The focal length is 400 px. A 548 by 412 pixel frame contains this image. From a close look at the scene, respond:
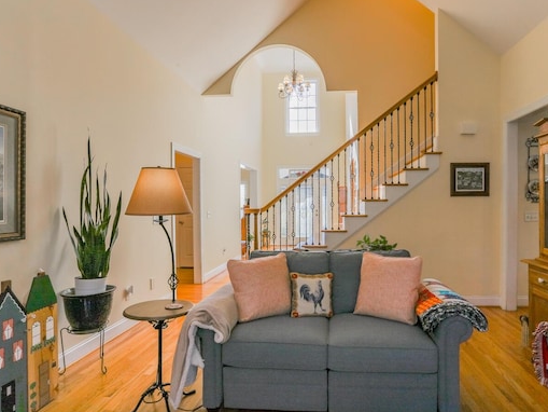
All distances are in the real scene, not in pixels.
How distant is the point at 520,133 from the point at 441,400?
3551 millimetres

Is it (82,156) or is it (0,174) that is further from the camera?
(82,156)

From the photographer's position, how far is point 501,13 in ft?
13.0

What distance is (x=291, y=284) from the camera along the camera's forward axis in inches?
111

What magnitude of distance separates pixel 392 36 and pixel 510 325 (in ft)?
13.6

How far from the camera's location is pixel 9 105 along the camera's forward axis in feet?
8.90

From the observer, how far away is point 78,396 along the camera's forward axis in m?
2.73

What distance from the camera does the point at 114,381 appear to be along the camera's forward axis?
2942 millimetres

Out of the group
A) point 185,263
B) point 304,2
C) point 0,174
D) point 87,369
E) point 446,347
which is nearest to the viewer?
point 446,347

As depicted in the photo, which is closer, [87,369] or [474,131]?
[87,369]

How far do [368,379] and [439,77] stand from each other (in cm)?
387

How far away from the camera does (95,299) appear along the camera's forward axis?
2.93 m

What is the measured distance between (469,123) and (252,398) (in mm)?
4019

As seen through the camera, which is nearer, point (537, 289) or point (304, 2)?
point (537, 289)

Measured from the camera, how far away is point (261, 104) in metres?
10.9

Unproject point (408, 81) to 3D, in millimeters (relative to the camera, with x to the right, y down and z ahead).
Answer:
(1968, -1814, 5700)

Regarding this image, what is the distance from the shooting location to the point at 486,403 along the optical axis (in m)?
2.41

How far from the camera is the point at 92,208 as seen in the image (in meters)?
3.53

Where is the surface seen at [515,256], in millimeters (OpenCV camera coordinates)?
(2821, 585, 4450)

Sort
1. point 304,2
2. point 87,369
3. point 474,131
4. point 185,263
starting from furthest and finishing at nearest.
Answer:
point 185,263 → point 304,2 → point 474,131 → point 87,369

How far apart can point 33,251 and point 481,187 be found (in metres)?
4.58

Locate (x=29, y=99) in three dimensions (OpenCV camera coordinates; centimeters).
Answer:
(-167, -73, 288)

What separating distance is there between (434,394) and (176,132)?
4267mm
